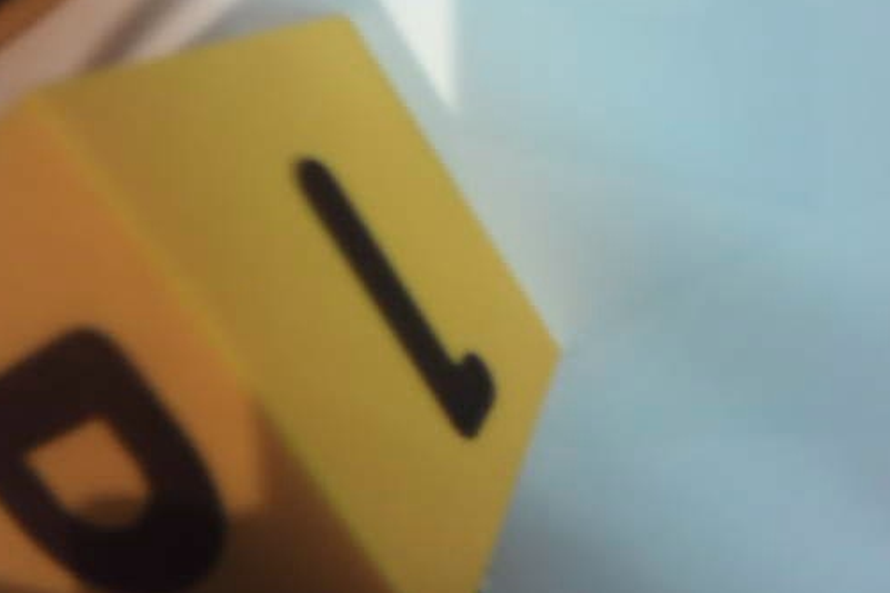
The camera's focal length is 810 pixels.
**Question:** How far do I need to slide sideways to line up with the yellow cube near [240, 363]? Answer in cm.
**Answer:** 1.0 cm to the left

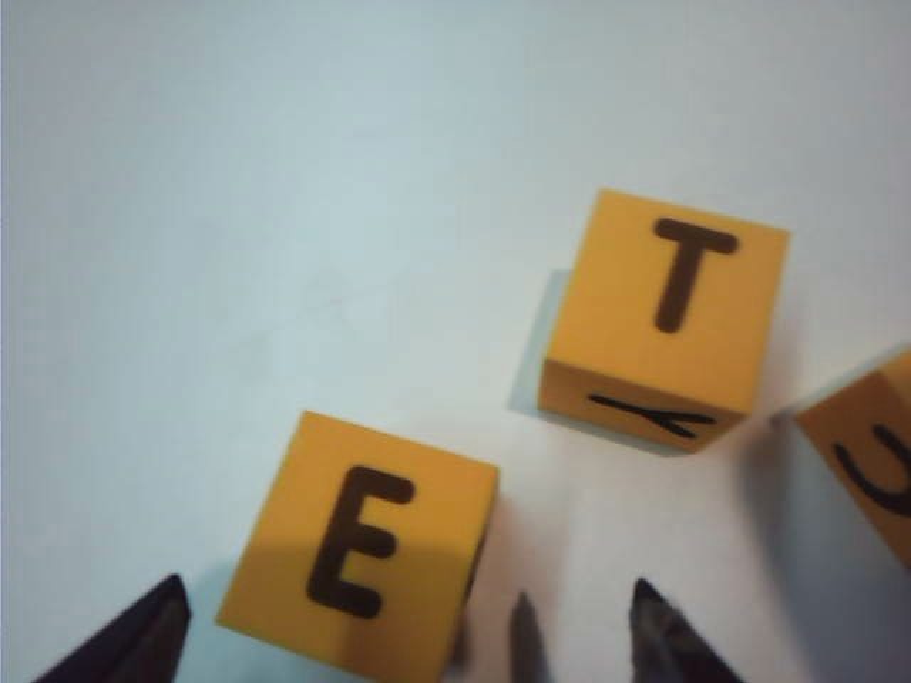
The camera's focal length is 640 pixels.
**Question:** How far do I need to slide sideways to line up with the yellow cube near [356, 569]? Answer in cm.
**Answer:** 1.6 cm to the left

